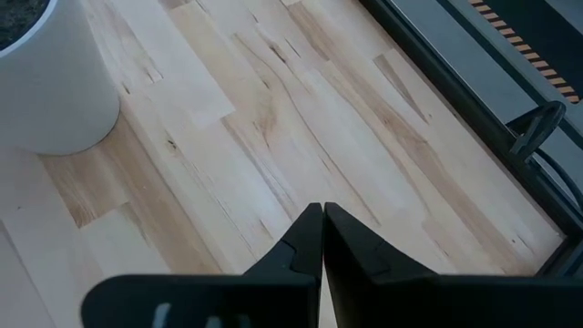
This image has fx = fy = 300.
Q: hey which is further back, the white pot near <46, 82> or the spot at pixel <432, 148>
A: the spot at pixel <432, 148>
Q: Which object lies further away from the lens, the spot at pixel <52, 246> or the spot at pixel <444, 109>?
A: the spot at pixel <444, 109>
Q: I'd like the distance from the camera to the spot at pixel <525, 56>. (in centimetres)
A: 39.7 centimetres
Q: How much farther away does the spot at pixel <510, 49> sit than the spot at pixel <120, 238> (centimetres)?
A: 14.8 centimetres
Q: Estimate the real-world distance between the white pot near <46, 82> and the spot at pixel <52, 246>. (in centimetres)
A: 14.1 centimetres
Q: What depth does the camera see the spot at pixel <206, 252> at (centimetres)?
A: 25.9 centimetres
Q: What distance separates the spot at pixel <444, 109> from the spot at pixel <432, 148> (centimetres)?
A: 6.0 centimetres
